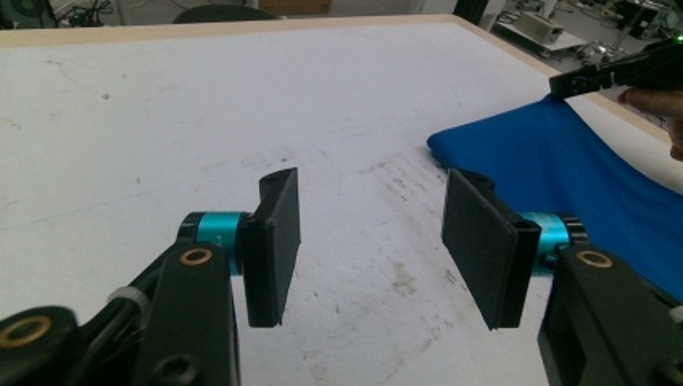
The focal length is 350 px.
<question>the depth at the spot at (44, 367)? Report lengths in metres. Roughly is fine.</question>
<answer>Approx. 0.05 metres.</answer>
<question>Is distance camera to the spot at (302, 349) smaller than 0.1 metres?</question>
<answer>Nope.</answer>
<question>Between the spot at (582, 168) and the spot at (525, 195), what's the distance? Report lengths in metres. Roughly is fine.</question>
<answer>Approx. 0.08 metres.</answer>
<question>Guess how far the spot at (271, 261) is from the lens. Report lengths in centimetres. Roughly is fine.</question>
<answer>Approx. 8 centimetres.</answer>
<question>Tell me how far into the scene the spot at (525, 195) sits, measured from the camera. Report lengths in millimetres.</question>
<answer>Approx. 279 millimetres.</answer>
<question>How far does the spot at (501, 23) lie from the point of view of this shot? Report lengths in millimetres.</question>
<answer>Approx. 2695 millimetres.</answer>
